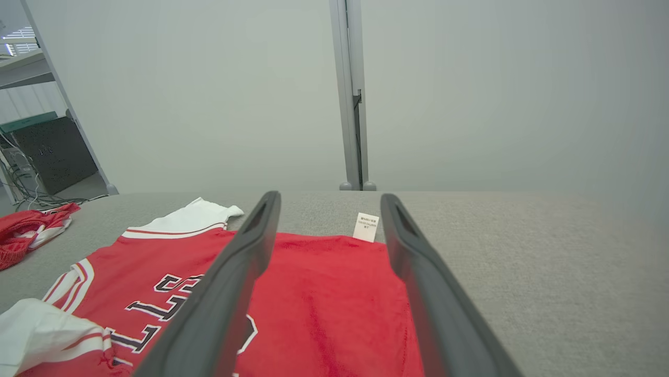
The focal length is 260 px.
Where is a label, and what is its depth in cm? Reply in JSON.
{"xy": [368, 221], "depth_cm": 30.8}
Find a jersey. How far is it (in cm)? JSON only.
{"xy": [331, 323], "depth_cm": 21.1}
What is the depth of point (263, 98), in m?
0.720
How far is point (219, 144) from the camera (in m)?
0.822
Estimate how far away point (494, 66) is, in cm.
56.6
